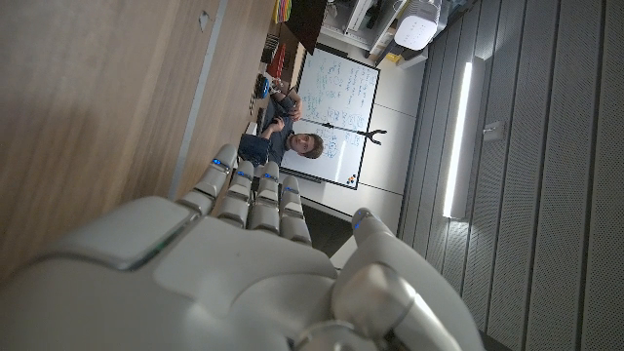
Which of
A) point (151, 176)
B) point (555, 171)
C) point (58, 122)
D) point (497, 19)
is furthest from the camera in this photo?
point (497, 19)

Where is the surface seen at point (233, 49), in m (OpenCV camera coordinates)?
(-0.108, -0.177, 0.315)

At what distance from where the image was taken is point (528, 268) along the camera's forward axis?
1.201m

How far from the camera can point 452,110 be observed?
6.612 feet

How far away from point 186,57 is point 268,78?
74.6 cm

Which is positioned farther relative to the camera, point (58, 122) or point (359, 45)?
point (359, 45)

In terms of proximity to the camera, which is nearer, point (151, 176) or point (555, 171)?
point (151, 176)

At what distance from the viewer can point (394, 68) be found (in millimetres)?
2519

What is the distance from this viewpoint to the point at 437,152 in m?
2.092

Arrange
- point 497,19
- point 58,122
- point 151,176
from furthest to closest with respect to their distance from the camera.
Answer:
1. point 497,19
2. point 151,176
3. point 58,122

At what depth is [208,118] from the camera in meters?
0.278

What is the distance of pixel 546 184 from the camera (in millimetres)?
1210

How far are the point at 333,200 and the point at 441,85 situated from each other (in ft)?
5.180

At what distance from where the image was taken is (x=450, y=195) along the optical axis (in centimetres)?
166.2

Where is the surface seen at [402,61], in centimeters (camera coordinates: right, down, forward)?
(107.3, -124.9, 245.8)

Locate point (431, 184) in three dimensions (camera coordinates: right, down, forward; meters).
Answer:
(1.180, 0.036, 2.062)

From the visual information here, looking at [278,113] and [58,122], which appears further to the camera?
[278,113]

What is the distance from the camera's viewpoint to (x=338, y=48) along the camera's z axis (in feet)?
7.827

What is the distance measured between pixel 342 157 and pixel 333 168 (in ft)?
0.428

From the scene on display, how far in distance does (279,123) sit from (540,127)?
1.634 m

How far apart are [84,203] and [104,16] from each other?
0.309 feet

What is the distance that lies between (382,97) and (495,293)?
1.943 metres

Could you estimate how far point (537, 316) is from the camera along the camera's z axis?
1.119 m
